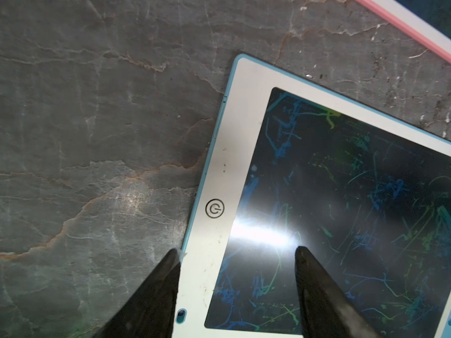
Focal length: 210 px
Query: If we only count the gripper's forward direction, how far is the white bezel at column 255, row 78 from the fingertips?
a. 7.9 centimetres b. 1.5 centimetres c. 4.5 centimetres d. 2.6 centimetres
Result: a
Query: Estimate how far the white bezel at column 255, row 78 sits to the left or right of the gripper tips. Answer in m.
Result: right by 0.012 metres
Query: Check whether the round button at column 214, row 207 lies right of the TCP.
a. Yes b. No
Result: b
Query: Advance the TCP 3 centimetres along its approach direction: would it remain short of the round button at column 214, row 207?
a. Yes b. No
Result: a
